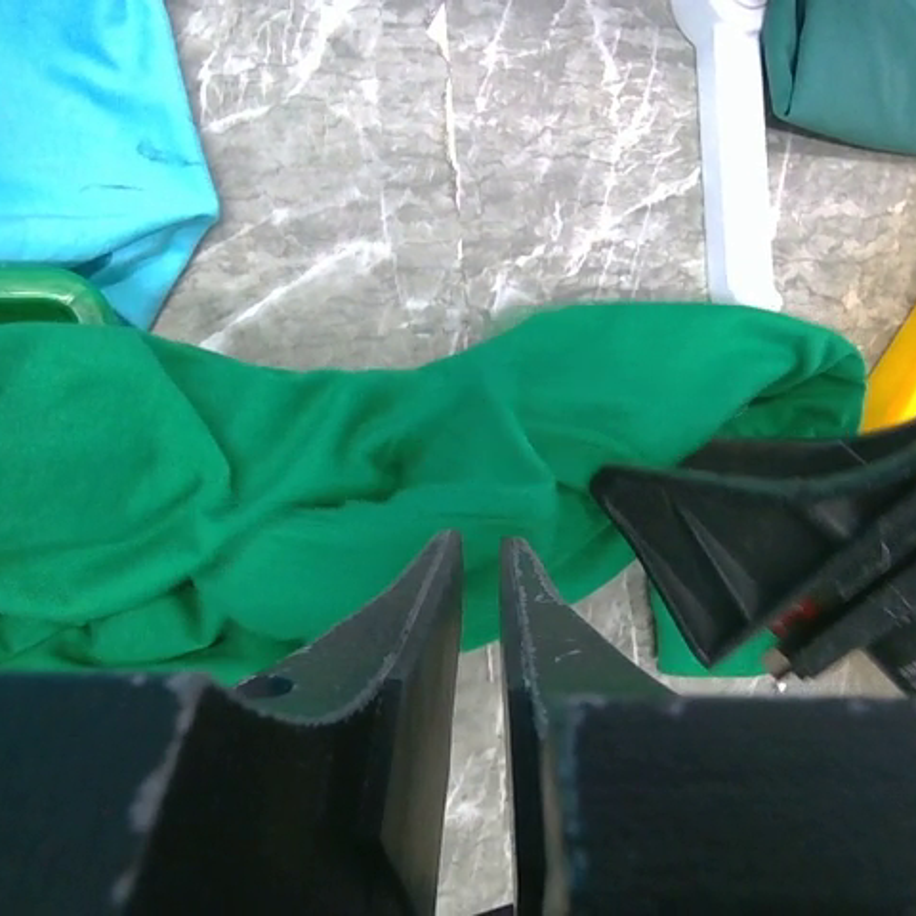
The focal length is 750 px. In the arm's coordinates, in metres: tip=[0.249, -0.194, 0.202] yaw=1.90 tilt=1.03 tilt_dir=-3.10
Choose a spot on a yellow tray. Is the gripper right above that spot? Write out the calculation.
Yellow tray: pixel (909, 376)
Spot straight below the gripper: (369, 541)
Error right in the picture ≈ 0.306 m
Error up in the picture ≈ 0.088 m
Picture right, in the arm's axes = (cos(yaw), sin(yaw)) = (cos(1.90), sin(1.90)) = (-0.323, 0.946)
Picture up, in the arm's axes = (-sin(yaw), cos(yaw)) = (-0.946, -0.323)
Move = error right × picture right + error up × picture up = 0.306 × (-0.323, 0.946) + 0.088 × (-0.946, -0.323) = (-0.182, 0.261) m
Goal = tip + move = (0.249, -0.194) + (-0.182, 0.261) = (0.067, 0.067) m
Distance to move = √((-0.182)² + 0.261²) = 0.318 m
Lined up (within 0.02 m)? 0.318 ≥ 0.02, so no
